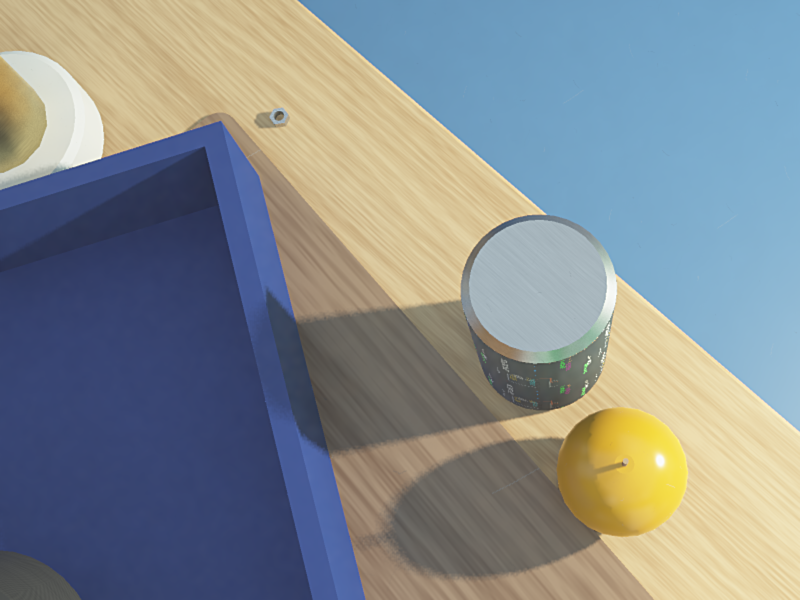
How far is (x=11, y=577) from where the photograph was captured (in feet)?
1.639

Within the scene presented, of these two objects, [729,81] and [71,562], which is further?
[729,81]

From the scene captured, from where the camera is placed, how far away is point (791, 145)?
126.2 cm

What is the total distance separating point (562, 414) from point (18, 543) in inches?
11.59

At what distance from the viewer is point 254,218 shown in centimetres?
57.9

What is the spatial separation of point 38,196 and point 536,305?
264 millimetres

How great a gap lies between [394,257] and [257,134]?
0.111 metres

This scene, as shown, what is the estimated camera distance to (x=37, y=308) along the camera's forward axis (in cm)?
63.2

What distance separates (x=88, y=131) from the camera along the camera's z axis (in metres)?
0.636

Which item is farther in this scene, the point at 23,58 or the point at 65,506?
the point at 23,58

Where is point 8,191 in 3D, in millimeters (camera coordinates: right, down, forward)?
(-199, -55, 573)

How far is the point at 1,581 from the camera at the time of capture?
0.491m

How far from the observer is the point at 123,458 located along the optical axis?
602mm

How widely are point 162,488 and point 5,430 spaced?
0.096m

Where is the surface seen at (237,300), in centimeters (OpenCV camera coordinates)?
(-8.9, 0.0, 61.7)

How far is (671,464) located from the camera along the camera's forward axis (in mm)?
517

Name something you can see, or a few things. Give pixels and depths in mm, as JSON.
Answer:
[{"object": "can", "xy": [540, 309], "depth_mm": 473}]

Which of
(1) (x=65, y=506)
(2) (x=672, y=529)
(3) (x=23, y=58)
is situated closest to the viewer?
(2) (x=672, y=529)
